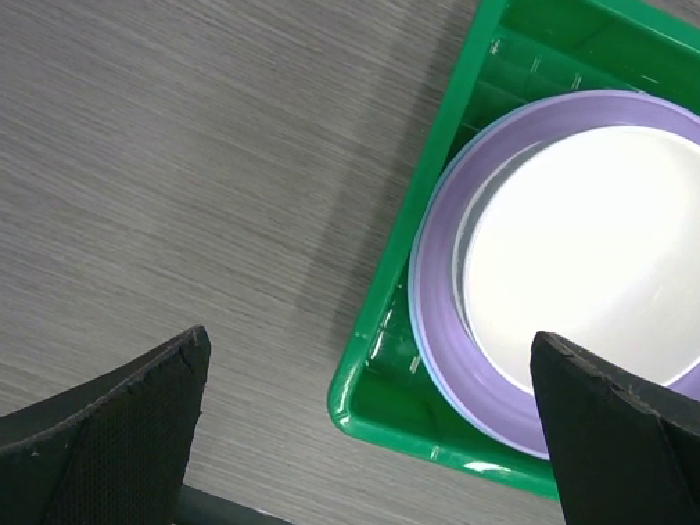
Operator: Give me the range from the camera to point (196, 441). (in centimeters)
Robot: About 33.2 cm
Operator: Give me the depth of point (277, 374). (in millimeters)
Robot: About 328 mm
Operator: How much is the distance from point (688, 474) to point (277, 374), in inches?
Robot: About 10.8 in
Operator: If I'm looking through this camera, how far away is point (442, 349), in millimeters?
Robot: About 262 mm
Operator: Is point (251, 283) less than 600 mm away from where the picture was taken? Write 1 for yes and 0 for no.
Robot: 1
